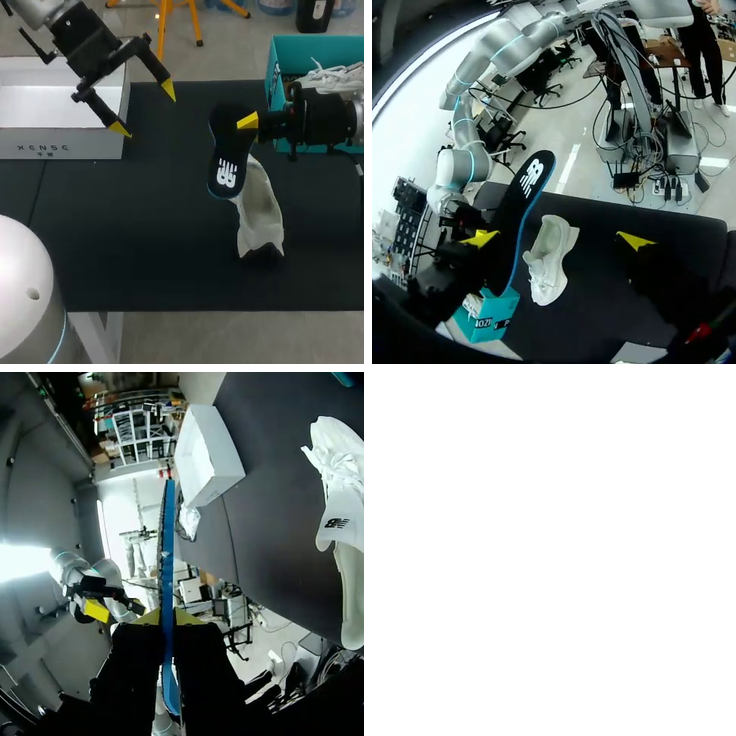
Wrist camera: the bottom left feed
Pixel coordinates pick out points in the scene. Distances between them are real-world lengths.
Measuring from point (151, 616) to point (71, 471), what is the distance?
509.0cm

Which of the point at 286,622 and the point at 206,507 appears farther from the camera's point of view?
the point at 286,622

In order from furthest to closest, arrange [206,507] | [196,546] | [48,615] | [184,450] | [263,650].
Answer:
1. [48,615]
2. [263,650]
3. [196,546]
4. [206,507]
5. [184,450]

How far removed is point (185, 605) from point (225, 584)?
646mm

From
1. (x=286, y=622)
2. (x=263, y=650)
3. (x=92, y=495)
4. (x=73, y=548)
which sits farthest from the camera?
(x=92, y=495)

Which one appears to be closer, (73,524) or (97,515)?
(73,524)

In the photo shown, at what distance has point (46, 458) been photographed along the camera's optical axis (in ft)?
6.74

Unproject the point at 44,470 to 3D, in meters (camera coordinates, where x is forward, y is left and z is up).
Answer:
(2.155, 2.943, 1.816)

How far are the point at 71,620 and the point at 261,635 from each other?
10.424 feet

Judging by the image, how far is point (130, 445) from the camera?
3.56 metres

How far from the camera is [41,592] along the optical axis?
1991 millimetres

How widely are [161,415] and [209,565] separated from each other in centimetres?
272.3

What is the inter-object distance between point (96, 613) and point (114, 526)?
182.92 inches

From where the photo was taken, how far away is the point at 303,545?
0.851 ft

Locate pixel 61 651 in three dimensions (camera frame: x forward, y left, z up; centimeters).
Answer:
(188.1, 213.7, -180.7)

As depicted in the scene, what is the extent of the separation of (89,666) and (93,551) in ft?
10.57

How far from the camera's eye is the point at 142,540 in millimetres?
1814

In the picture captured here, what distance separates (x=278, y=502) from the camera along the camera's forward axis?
1.001 feet

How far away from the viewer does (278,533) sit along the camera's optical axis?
0.33m

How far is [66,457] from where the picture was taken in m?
2.72

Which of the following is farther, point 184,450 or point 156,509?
point 156,509

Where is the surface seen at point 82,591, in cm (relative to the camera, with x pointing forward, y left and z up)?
(25.1, 18.3, -7.1)

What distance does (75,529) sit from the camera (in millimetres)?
3846
